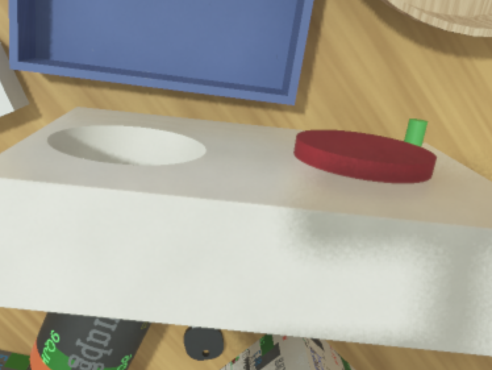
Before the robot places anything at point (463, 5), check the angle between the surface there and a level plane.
Approximately 0°
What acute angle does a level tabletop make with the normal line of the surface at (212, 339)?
Approximately 89°
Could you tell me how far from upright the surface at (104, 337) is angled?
Approximately 77°
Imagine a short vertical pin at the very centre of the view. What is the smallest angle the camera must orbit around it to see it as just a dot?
Approximately 18°
